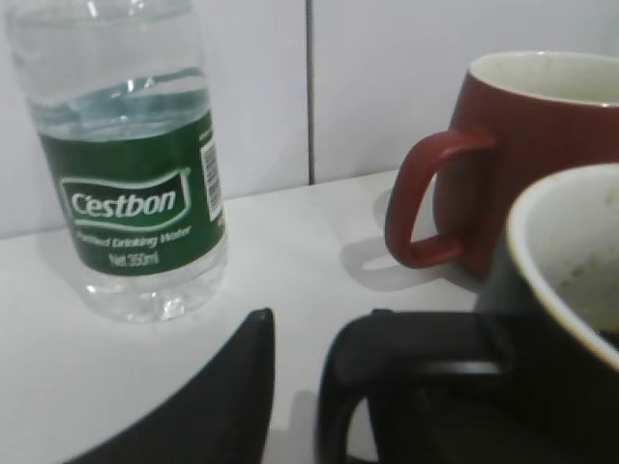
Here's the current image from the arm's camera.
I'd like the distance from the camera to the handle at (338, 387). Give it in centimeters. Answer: 8.4 cm
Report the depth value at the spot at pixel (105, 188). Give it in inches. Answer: 6.1 in
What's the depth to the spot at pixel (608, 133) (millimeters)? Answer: 159 mm
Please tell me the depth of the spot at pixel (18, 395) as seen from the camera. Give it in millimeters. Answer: 161 mm
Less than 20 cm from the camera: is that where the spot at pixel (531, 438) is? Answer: yes
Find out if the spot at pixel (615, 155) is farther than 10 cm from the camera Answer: yes
